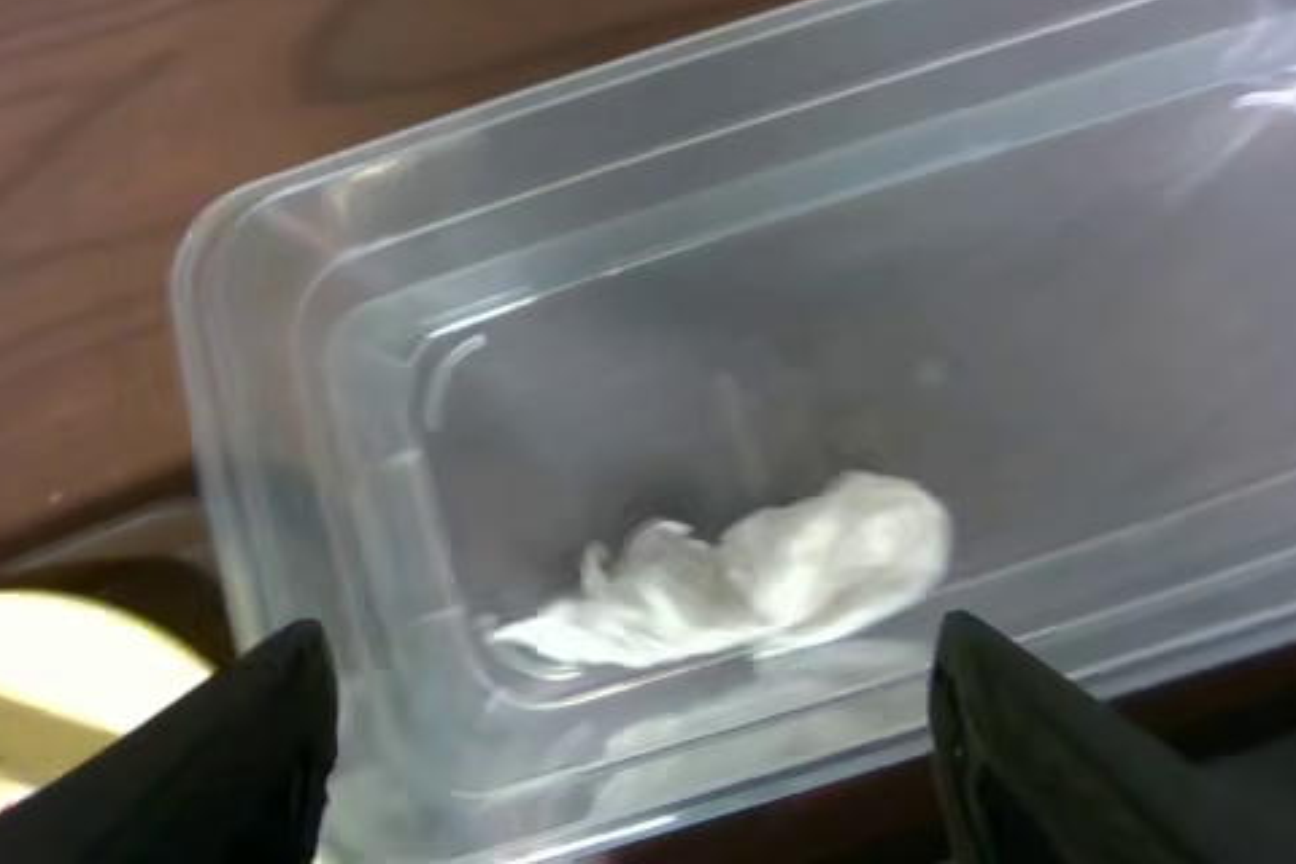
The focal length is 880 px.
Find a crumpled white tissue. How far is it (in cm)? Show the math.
Pixel: (746, 568)
Edges: (493, 643), (952, 530)
Size in the image = √((952 − 493)² + (643 − 530)²) = 473 px
True size ≈ 12.5 cm
Depth = focal length × true size / size in the image = 880 × 12.5 / 473 = 23.3 cm
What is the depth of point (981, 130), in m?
0.255
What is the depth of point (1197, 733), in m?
0.231
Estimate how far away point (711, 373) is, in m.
0.253
